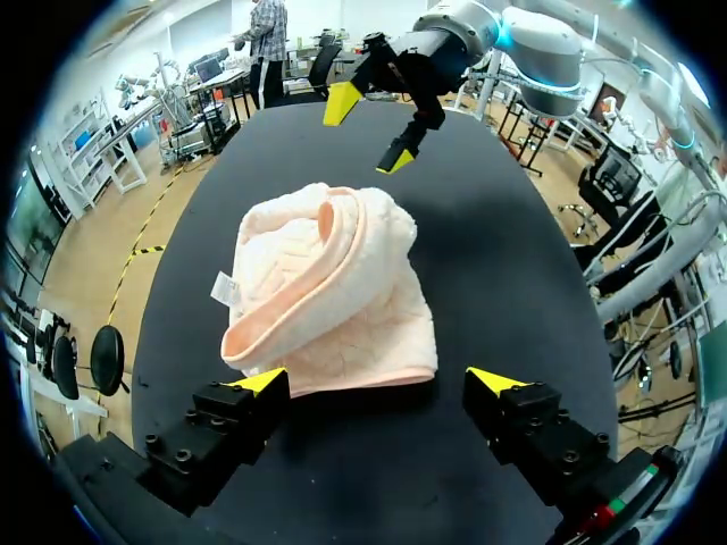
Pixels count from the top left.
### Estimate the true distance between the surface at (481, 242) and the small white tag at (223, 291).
0.313 meters

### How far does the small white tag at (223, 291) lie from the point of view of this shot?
0.193 meters

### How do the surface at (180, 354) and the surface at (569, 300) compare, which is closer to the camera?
the surface at (180, 354)

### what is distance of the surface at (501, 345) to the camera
0.231 meters

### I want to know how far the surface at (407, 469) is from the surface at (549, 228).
0.423 meters

